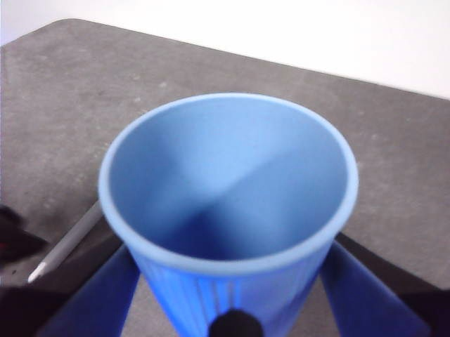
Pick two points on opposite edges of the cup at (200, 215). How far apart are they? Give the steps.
Real size ≈ 5.9 cm
Endpoints: (105, 215), (349, 215)
Size in pixels = 349 − 105 = 244 px
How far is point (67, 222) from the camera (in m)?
0.417
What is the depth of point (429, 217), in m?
0.445
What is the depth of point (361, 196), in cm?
46.8
